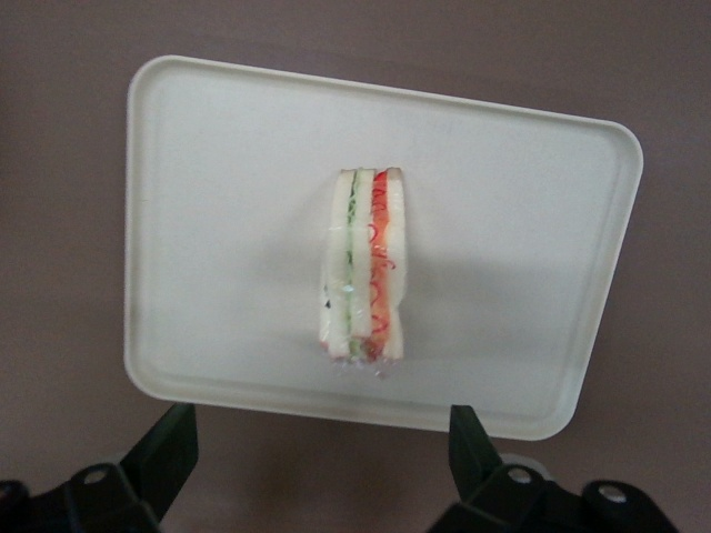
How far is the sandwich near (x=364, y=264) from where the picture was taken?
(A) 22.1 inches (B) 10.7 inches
(B)
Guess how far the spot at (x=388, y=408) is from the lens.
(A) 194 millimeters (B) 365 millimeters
(B)
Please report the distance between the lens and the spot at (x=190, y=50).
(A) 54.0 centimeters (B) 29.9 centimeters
(B)
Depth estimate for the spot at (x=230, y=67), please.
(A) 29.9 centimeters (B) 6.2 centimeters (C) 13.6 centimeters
(A)
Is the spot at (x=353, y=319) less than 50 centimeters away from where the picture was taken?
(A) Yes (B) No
(A)
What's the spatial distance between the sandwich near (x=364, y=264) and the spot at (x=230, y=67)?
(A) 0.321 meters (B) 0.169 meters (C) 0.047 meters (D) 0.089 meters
(B)
